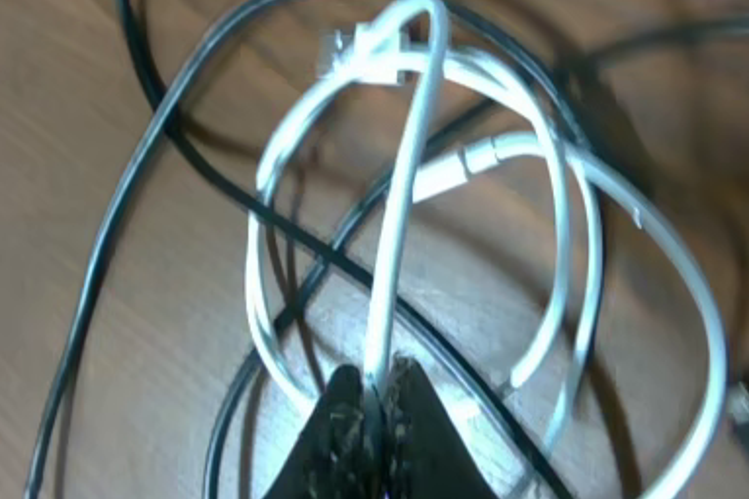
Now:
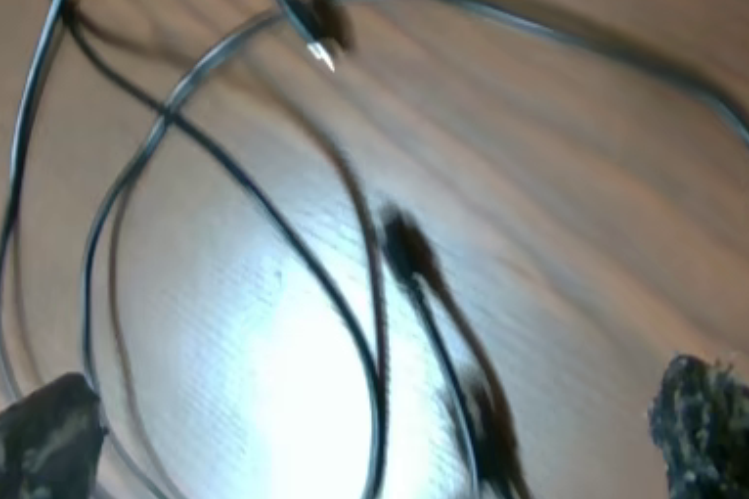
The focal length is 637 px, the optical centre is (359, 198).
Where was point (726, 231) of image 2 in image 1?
out of view
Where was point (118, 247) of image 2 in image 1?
[249, 434]
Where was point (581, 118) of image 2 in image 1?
out of view
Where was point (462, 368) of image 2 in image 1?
out of view
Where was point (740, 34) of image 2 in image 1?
out of view
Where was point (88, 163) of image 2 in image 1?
[208, 309]
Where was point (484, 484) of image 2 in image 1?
out of view
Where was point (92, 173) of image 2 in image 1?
[213, 323]
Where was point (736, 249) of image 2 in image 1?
out of view
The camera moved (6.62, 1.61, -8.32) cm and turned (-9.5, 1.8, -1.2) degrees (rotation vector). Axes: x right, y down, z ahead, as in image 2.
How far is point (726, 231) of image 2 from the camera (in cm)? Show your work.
Same point in image 1: out of view, so can't triangulate
Estimated depth: about 18.9 cm
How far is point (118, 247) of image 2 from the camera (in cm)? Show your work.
Same point in image 1: (249, 434)
Lens distortion: small
Corrected for the turn = (249, 434) rotated by (9.5, -1.8, 1.2) degrees = (230, 318)
Parallax in x = 230 - 118 = 112 px
Pixels from centre = 230 - 359 = -129 px
Depth = (focal length * move right - pixels from centre * move ahead) / parallax = (637 * 6.62 - (-129) * (-8.32)) / 112 = (4216.94 - 1073.28) / 112 = 3143.66 / 112 = 28.1 cm
